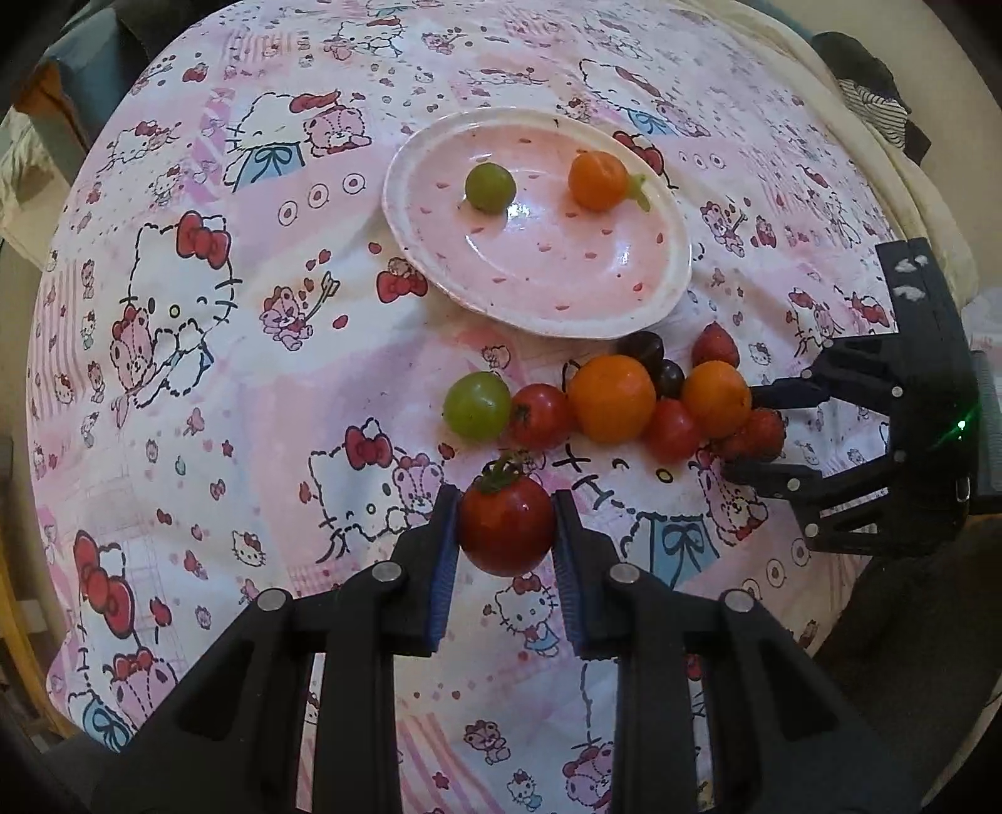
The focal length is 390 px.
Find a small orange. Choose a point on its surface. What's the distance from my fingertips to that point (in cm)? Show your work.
Where the fingertips would meet: pixel (502, 502), depth ≈ 13.1 cm
Small orange: pixel (610, 394), depth ≈ 17.2 cm
Ahead = object depth - fingertip depth = 17.2 - 13.1 = 4.1 cm
Right of the fingertips ≈ 5.0 cm
Down from the fingertips ≈ -3.8 cm
Straight-line distance = √(ahead² + right² + down²) = √(4.1² + 5.0² + (-3.8)²) = 7.5 cm
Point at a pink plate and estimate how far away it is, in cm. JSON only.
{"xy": [548, 267], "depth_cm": 22.1}
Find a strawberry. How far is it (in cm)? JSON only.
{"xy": [714, 345], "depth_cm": 20.3}
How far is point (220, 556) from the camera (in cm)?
13.1
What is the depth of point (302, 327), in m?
0.176
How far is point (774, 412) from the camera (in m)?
0.186
